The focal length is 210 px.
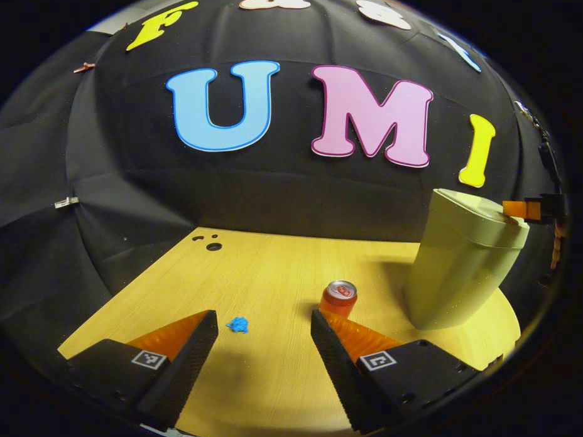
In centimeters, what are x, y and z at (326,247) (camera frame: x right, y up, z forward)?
(11.3, -10.4, 62.9)

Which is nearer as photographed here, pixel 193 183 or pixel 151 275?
pixel 151 275

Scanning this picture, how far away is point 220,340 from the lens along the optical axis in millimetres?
277

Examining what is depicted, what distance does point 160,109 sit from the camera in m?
0.43

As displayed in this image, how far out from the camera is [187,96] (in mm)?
418

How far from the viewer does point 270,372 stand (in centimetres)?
22.5

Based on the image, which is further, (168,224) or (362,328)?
(168,224)

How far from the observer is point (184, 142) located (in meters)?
0.49

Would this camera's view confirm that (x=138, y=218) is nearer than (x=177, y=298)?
No

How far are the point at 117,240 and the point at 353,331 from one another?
817 mm

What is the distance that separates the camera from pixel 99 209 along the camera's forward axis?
1.553 feet

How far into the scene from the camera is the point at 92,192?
43.9cm

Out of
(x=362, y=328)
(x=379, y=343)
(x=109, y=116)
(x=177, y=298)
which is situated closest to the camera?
(x=379, y=343)

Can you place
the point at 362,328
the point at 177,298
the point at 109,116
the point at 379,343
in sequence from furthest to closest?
the point at 109,116 > the point at 177,298 > the point at 362,328 > the point at 379,343

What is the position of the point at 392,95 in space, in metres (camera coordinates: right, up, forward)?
(0.285, 0.366, 0.388)

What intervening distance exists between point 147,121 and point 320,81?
53.6cm

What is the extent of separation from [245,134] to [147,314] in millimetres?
554

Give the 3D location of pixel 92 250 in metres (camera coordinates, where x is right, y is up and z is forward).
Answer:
(-0.720, -0.132, 0.453)

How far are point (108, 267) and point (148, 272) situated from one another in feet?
1.06

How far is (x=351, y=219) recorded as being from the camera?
61.7cm

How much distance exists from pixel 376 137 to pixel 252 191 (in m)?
0.40

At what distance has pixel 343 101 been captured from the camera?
0.42m

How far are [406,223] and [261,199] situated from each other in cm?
48.0
